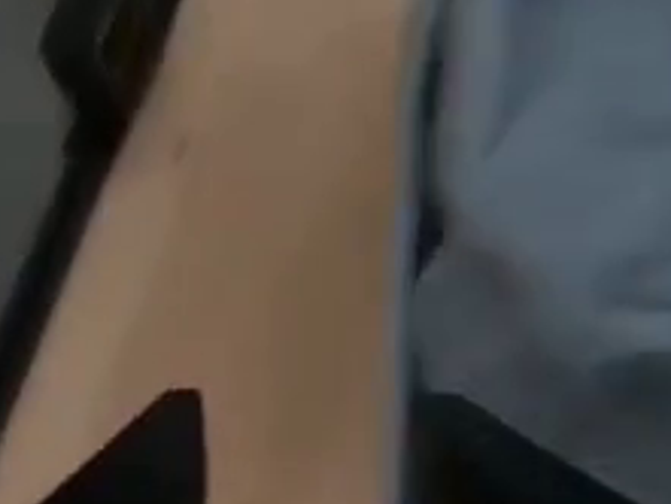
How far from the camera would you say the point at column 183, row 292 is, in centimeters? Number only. 39.1
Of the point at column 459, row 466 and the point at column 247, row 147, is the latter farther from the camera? Yep
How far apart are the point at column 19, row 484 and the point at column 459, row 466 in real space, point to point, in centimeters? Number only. 31.3
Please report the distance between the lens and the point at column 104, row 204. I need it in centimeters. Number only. 41.2
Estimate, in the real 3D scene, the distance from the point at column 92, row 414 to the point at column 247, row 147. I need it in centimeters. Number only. 12.8
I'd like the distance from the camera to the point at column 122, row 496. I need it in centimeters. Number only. 7.8
